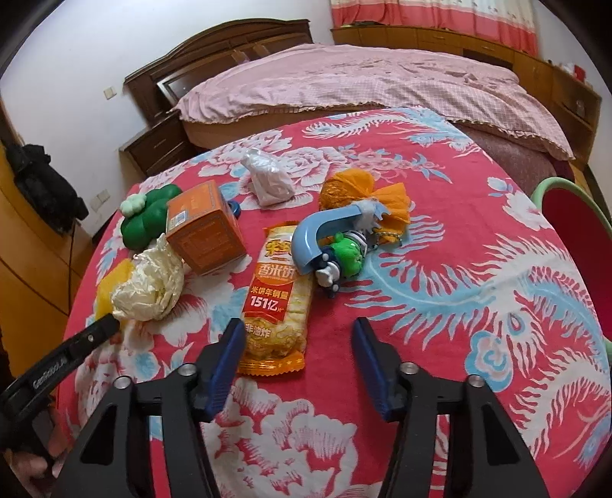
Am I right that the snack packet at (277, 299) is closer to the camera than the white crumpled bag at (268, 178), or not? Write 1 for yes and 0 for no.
1
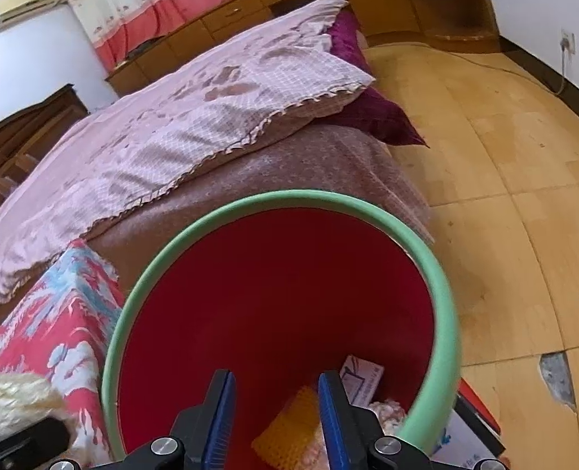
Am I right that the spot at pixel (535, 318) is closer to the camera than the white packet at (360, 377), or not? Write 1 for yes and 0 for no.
0
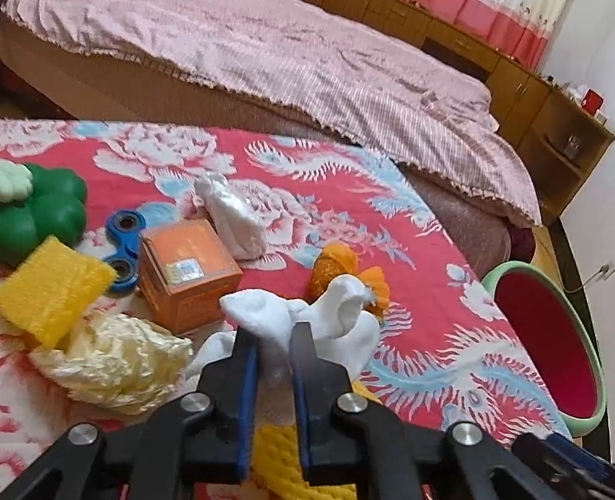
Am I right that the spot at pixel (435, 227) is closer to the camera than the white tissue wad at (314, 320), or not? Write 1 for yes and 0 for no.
0
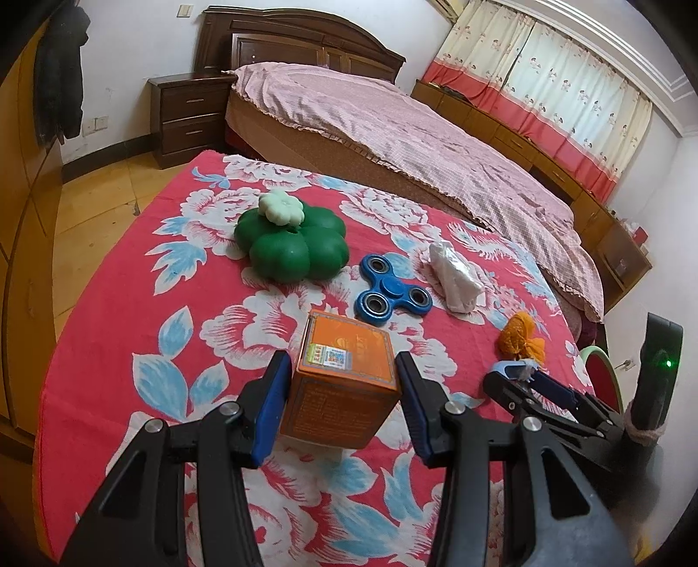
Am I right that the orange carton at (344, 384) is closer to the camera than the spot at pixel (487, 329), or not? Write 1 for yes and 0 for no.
1
